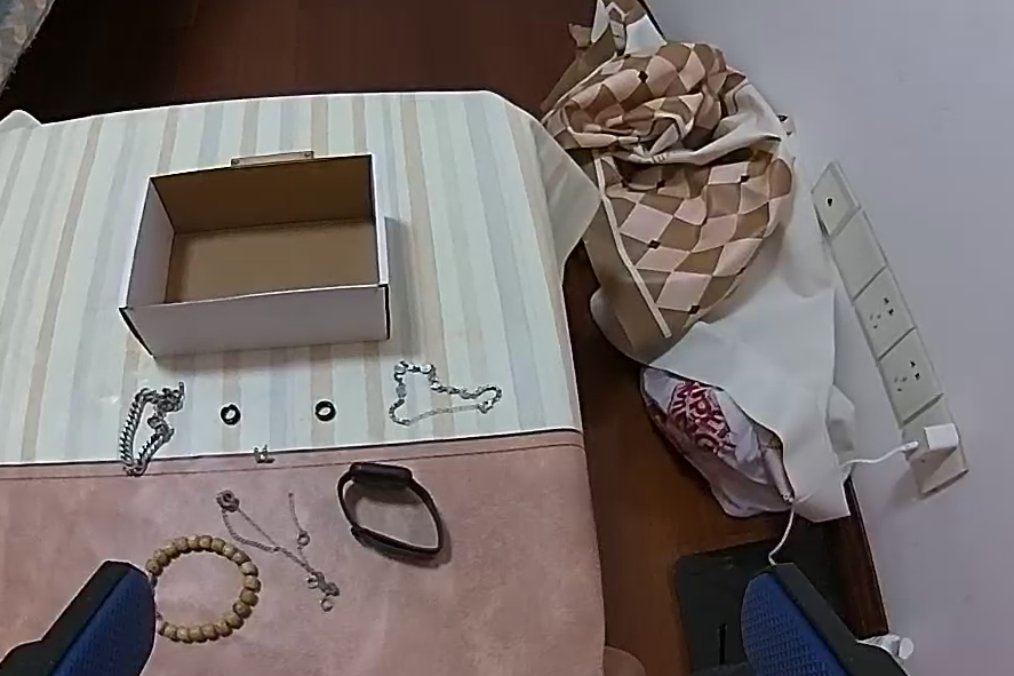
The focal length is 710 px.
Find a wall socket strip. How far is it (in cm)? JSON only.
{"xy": [881, 309], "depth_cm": 76.4}
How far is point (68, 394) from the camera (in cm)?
48.4
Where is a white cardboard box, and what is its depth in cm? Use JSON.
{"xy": [271, 253], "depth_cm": 54.5}
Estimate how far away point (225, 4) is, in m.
1.438
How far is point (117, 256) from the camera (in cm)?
54.4
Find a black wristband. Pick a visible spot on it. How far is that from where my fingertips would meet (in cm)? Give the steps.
Where the fingertips would meet: pixel (452, 562), depth ~ 12.9 cm
Black wristband: pixel (367, 475), depth ~ 44.8 cm
Ahead = object depth - fingertip depth = 44.8 - 12.9 = 31.9 cm
Right of the fingertips ~ -5.2 cm
Down from the fingertips ~ 3.2 cm
Straight-line distance = sqrt(ahead**2 + right**2 + down**2) = sqrt(31.9**2 + (-5.2)**2 + 3.2**2) = 32.5 cm
